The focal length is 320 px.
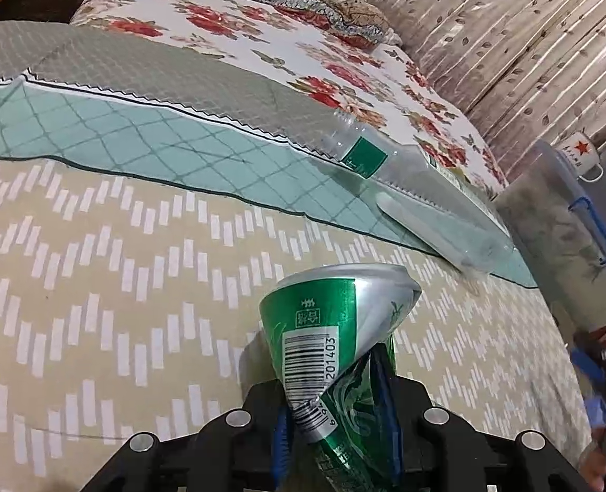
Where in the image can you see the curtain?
[528, 18]

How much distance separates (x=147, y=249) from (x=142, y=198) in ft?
0.105

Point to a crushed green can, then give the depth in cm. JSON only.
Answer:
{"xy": [340, 349], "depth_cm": 8.0}

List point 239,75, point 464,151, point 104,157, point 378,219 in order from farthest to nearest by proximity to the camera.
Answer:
point 464,151, point 239,75, point 378,219, point 104,157

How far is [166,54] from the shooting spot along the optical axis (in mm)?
270

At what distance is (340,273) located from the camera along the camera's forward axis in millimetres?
91

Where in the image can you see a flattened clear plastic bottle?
[414, 190]

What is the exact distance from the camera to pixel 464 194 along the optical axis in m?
0.243

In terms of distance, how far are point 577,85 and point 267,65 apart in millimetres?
1236

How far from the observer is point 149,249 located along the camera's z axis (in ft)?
0.442

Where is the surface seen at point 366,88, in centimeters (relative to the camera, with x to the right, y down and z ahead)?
(16.8, -45.4, 82.9)

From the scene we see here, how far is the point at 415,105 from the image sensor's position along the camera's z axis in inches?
40.00

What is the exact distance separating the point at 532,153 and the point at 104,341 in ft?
4.830

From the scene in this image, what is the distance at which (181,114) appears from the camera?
0.211 m

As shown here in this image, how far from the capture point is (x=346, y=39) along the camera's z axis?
1179 millimetres

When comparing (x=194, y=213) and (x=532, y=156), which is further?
(x=532, y=156)

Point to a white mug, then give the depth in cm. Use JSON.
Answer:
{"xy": [582, 154], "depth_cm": 48.4}

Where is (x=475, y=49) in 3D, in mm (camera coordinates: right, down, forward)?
(775, -973, 1166)

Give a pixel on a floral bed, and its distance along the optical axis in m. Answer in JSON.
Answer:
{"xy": [266, 33], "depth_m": 0.735}

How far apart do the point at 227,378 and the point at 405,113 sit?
91.6cm

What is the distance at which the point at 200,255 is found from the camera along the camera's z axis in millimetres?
149

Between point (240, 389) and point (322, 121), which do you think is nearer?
point (240, 389)

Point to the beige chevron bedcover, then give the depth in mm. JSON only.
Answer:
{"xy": [83, 268], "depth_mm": 111}
